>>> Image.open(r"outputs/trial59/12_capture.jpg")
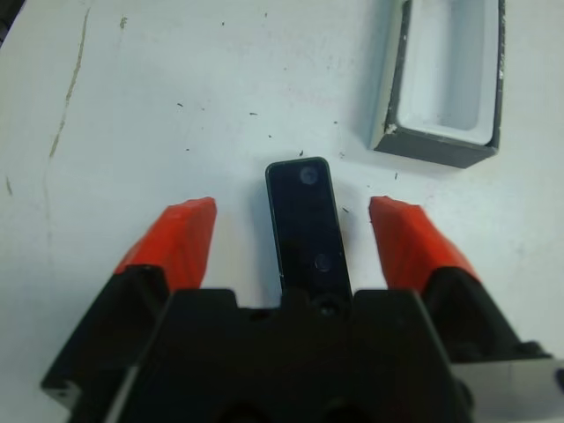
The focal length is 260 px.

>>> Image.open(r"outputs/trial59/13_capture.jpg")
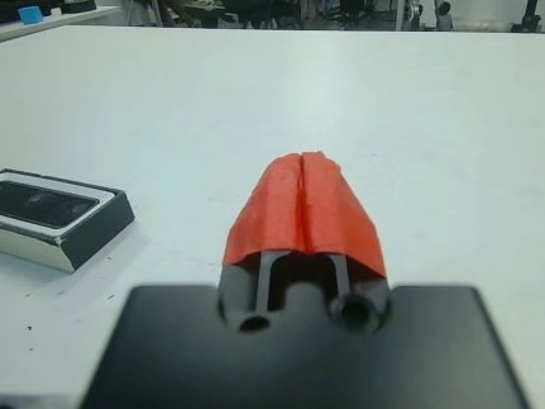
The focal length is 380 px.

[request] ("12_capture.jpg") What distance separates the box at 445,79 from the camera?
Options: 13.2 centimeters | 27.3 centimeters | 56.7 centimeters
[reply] 13.2 centimeters
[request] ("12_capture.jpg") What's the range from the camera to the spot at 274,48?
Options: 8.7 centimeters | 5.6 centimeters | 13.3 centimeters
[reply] 13.3 centimeters
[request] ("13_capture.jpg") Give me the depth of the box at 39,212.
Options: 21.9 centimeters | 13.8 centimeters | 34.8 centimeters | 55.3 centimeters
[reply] 21.9 centimeters
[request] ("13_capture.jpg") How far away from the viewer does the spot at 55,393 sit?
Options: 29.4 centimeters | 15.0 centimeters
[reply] 15.0 centimeters
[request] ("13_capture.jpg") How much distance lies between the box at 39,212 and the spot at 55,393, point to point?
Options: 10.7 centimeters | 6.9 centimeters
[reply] 10.7 centimeters
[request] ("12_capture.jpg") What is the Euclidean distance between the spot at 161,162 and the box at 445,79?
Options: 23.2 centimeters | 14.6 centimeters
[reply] 14.6 centimeters
